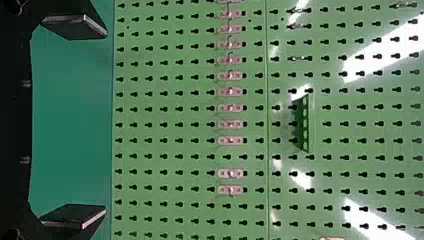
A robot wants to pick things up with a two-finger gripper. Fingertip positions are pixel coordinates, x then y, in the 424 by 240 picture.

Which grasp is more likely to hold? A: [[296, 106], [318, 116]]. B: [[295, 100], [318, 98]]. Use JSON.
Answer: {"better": "A", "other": "off_balance"}

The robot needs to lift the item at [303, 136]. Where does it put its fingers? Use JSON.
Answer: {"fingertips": [[296, 133], [319, 116]]}

